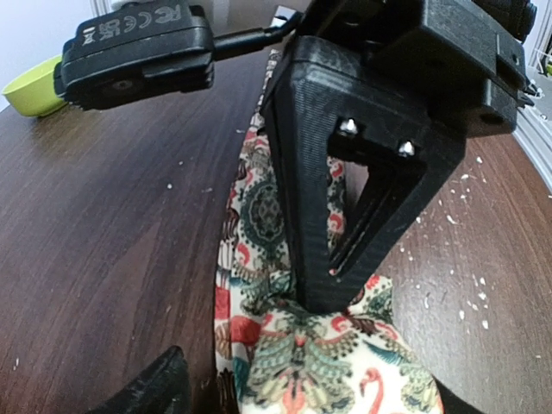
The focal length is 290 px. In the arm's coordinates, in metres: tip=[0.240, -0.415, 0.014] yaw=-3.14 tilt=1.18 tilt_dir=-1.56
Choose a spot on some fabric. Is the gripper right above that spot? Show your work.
Fabric: at (288, 360)
Spot straight below the gripper: (286, 366)
Error right in the image ≈ 0.001 m
Error up in the image ≈ -0.006 m (measured parallel to the ground, though from here the point appears above the landing spot)
Image right, in the arm's axes = (cos(yaw), sin(yaw)) = (cos(-3.14), sin(-3.14)) = (-1.000, -0.002)
Image up, in the arm's axes = (-sin(yaw), cos(yaw)) = (0.002, -1.000)
Move = error right × image right + error up × image up = 0.001 × (-1.000, -0.002) + (-0.006) × (0.002, -1.000) = (-0.001, 0.006) m
Target = tip + move = (0.240, -0.415) + (-0.001, 0.006) = (0.239, -0.409) m
Distance to move = √((-0.001)² + 0.006²) = 0.006 m
Lined up (within 0.02 m)? 0.006 < 0.02, so yes
